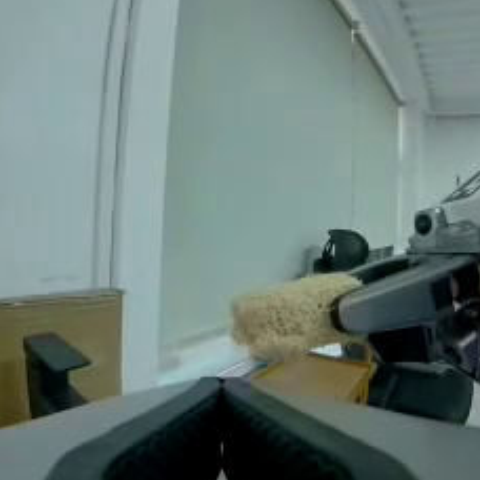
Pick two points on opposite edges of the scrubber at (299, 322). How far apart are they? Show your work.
True size: about 4.5 cm
Edge pixels: (290, 283), (307, 353)
Apparent size = sqrt((307 - 290)^2 + (353 - 283)^2) = 72 px
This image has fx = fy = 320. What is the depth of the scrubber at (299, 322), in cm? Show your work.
Depth = focal length * true size / apparent size = 320 * 4.5 / 72 = 20.0 cm
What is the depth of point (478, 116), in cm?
336.1
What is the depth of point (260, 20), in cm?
119.8
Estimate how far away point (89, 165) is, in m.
0.50
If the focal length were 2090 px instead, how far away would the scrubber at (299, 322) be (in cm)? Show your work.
Depth = focal length * true size / apparent size = 2090 * 4.5 / 72 = 130.6 cm
